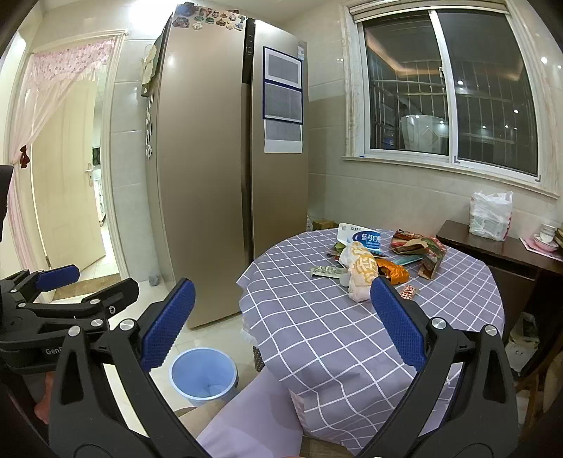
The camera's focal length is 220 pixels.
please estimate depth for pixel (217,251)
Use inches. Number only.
41.4

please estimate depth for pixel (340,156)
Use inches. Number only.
62.6

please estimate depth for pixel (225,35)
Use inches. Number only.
30.5

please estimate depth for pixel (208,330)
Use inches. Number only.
41.9

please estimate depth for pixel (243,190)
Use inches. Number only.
43.5

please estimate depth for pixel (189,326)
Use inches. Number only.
40.3

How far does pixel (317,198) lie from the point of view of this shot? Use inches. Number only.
73.0

